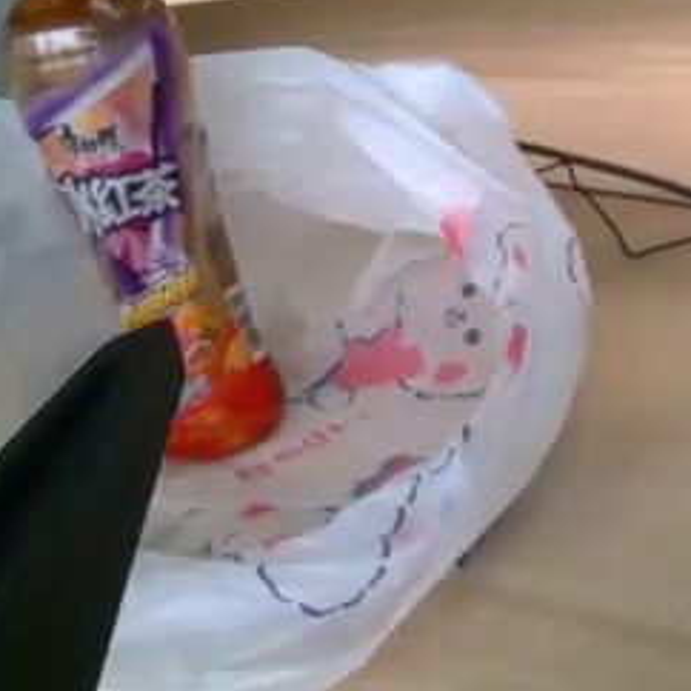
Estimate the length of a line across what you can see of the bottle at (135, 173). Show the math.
Real size ≈ 5.4 cm
Endpoints: (67, 196), (203, 151)
Size in the image = √((203 - 67)² + (196 - 151)²) = 143 px
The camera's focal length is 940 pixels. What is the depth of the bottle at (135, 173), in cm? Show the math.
Distance from the camera = focal length × real size / size in the image = 940 × 5.4 / 143 = 35.5 cm
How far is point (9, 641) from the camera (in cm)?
7.6
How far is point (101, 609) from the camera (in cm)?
9.5
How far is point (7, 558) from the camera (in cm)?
8.3
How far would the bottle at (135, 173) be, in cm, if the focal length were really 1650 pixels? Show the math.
Distance from the camera = focal length × real size / size in the image = 1650 × 5.4 / 143 = 62.3 cm
